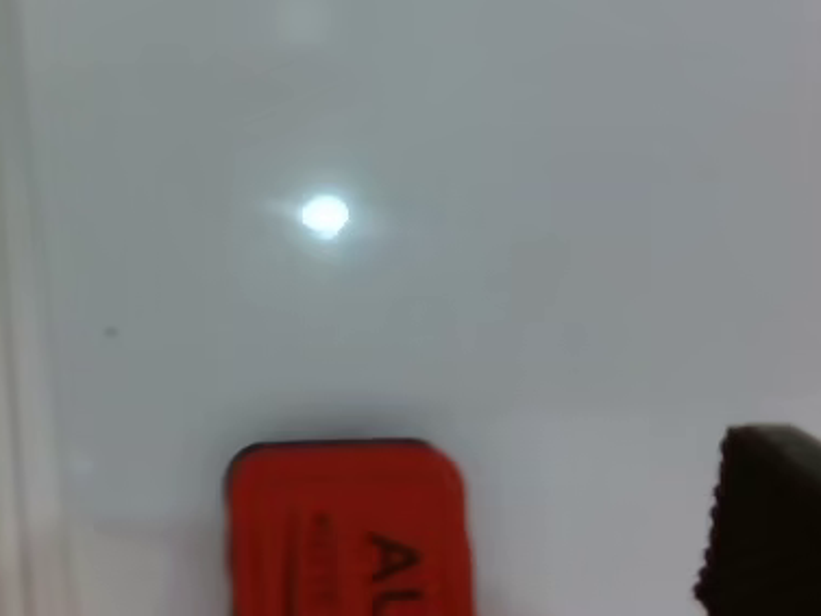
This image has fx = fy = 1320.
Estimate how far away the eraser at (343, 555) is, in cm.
29.2
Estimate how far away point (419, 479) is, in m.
0.296
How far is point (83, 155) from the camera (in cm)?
30.7
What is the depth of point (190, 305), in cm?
30.4
